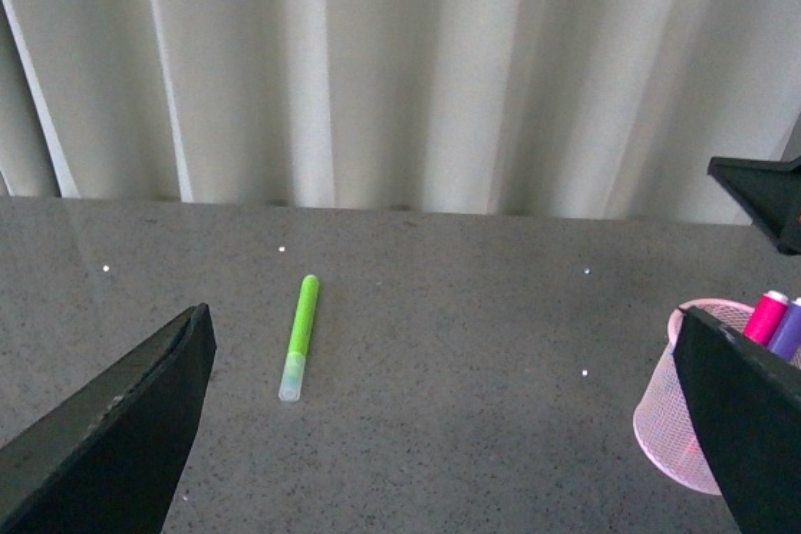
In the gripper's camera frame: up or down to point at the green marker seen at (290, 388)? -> In the gripper's camera frame, the direction toward the green marker seen at (290, 388) is down.
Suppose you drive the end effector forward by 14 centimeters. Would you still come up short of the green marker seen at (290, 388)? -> Yes
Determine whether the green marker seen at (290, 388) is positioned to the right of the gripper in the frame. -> No
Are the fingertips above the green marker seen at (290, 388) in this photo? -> Yes.
